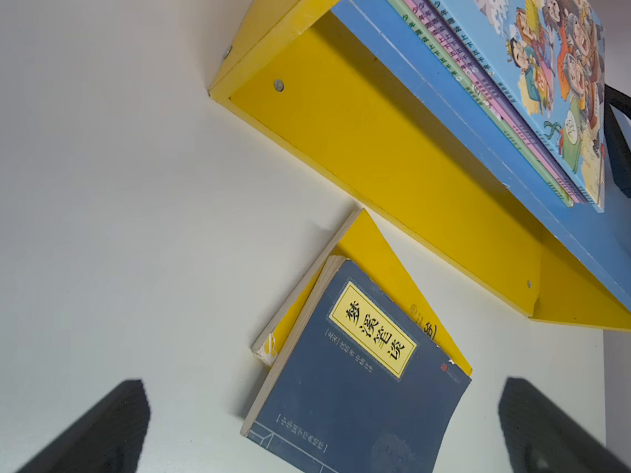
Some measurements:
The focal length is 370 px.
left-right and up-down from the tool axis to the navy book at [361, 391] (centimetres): 3.2 to the right; 17.7 down
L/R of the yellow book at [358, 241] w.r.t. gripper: right
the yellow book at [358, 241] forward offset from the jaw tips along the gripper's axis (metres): 0.209
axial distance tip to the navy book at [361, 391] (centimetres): 13.1
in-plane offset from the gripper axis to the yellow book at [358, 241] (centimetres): 3.2 to the right; 9.7 down
